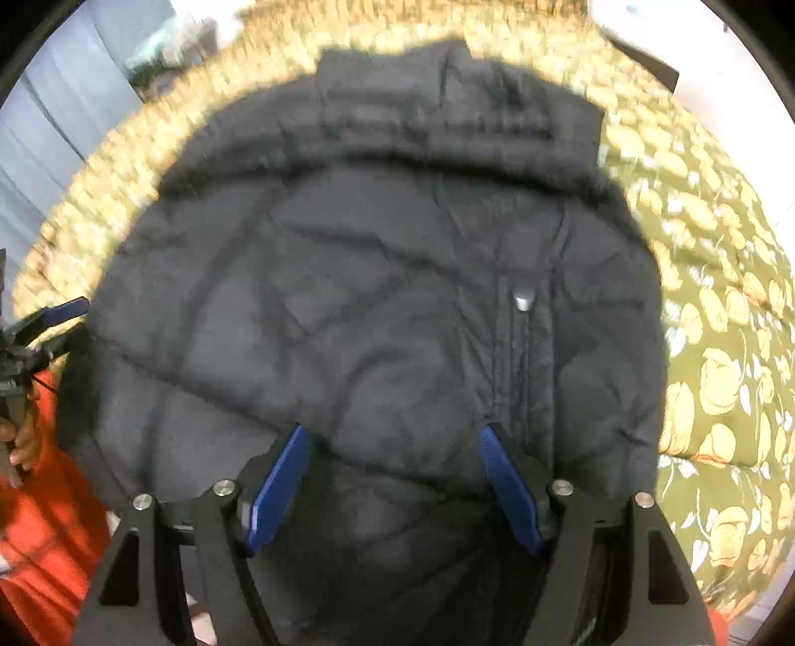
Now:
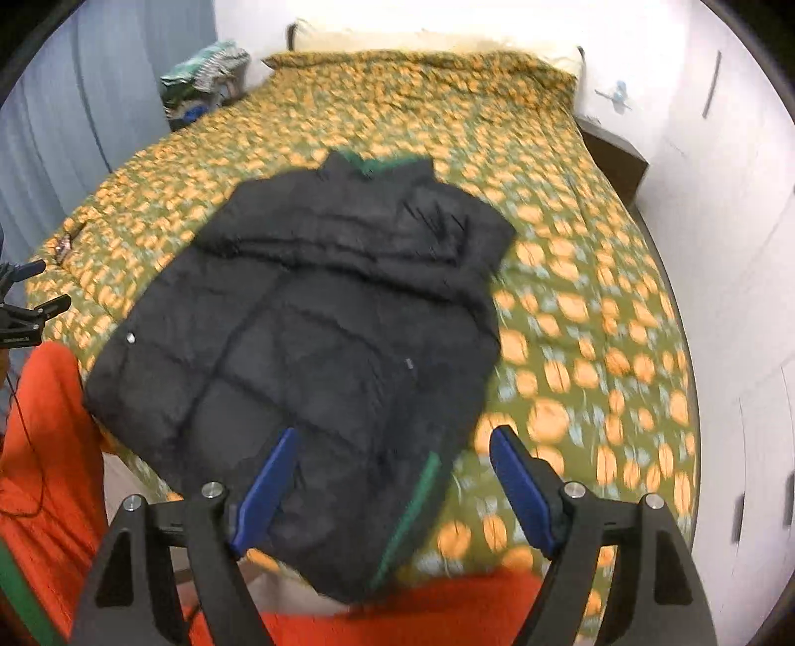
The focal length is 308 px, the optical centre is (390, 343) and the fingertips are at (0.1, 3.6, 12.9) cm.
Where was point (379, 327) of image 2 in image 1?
[458, 239]
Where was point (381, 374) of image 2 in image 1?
[483, 328]
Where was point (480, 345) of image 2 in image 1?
[634, 258]
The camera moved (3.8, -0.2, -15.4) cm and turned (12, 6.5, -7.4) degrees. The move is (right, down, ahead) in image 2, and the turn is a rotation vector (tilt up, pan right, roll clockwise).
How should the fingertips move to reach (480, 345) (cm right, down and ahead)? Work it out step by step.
Same point in image 1: (634, 258)
Lens distortion: too large to triangulate
Estimated depth ~ 30.0 cm
Right of the camera ~ 9.1 cm
Down from the camera ~ 0.1 cm
From the fingertips = (right, down, depth) - fingertips = (9.1, 0.1, 30.0) - (0.1, 3.6, 12.9) = (9.0, -3.5, 17.1) cm
Between the fingers? no
